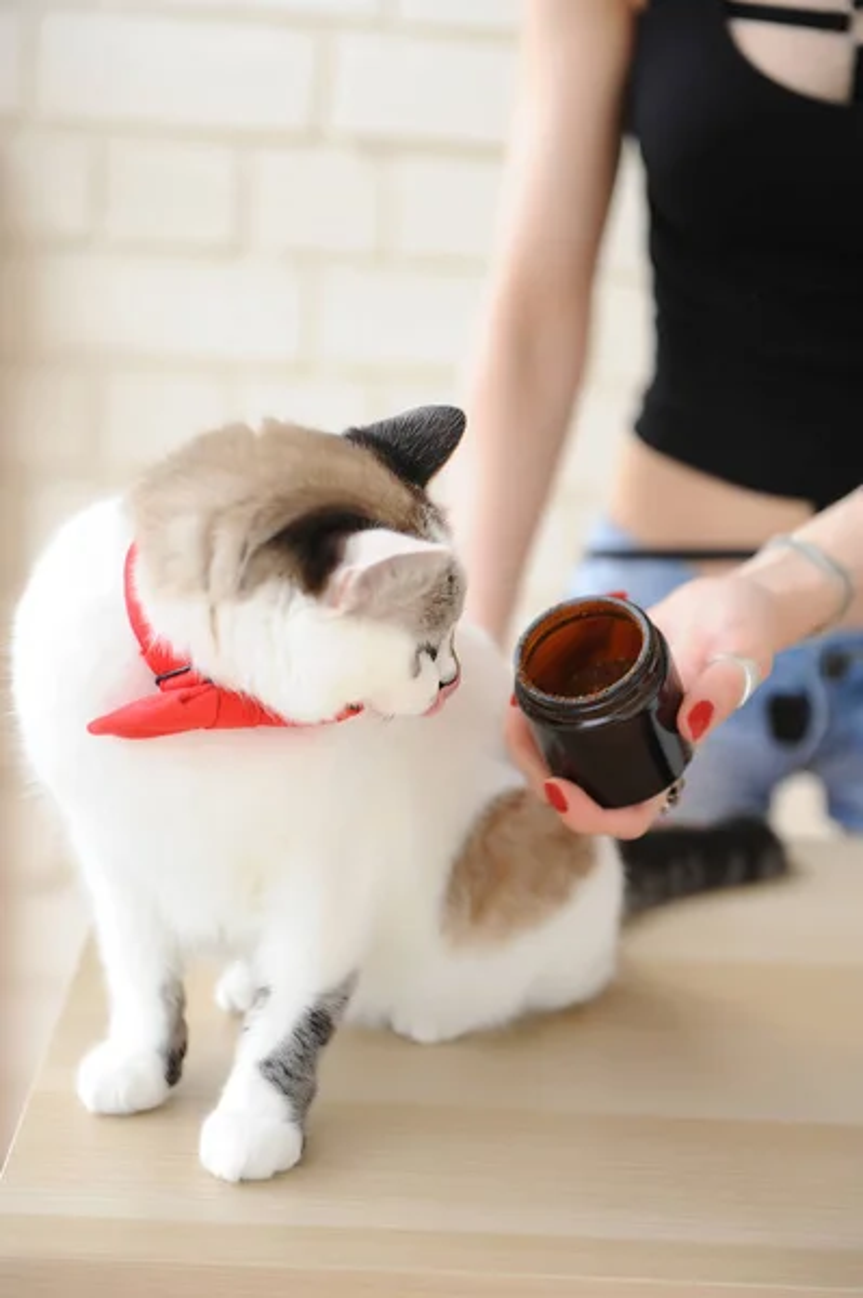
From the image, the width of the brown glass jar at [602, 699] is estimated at 6 centimetres.
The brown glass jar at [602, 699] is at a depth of 82 centimetres.
